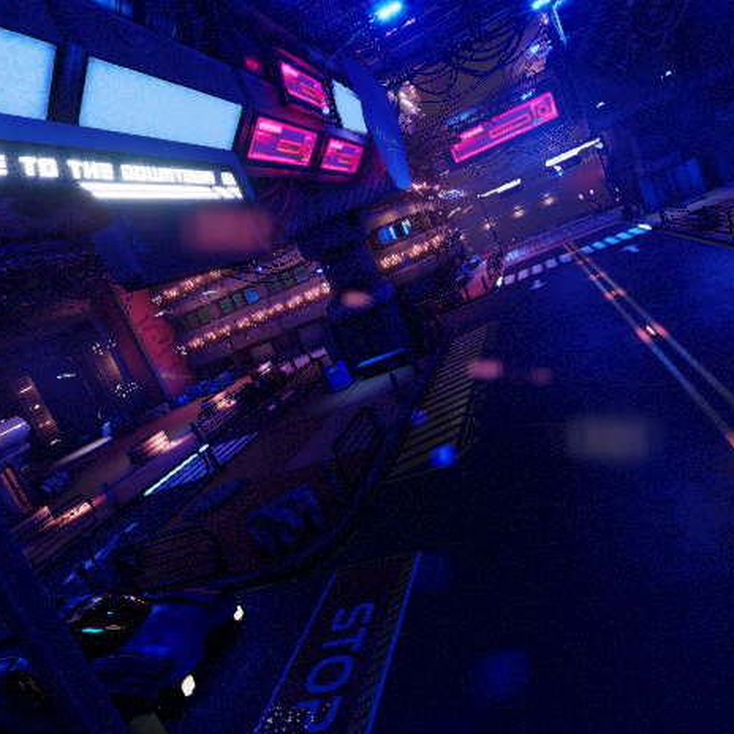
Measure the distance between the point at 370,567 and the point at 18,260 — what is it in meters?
18.4

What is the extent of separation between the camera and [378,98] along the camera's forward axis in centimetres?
2423

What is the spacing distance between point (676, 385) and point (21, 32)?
1292 cm

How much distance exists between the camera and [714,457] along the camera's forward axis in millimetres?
7970

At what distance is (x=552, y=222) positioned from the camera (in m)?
70.7

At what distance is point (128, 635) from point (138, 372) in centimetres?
3829

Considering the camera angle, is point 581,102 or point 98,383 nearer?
point 581,102

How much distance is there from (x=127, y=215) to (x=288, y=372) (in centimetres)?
3139

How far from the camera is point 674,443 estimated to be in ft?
28.9

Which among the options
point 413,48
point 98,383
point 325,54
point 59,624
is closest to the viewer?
point 59,624

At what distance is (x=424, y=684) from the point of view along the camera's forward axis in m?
6.67

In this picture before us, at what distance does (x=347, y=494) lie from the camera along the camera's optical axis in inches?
498

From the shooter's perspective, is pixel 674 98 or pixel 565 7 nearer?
pixel 565 7

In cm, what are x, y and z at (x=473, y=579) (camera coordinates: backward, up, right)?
(-802, -327, 170)

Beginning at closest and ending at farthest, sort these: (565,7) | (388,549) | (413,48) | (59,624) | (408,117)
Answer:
(59,624), (388,549), (565,7), (413,48), (408,117)

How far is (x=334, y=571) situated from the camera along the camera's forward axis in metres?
10.1

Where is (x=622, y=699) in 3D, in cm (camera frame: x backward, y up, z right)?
(-528, -342, 266)

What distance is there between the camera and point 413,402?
57.2ft

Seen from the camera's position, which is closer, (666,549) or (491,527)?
(666,549)

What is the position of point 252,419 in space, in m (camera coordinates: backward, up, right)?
(-27.12, -2.62, -5.78)

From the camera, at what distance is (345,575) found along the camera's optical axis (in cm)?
979

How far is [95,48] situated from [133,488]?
19152 mm

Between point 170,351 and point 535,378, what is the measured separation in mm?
37545
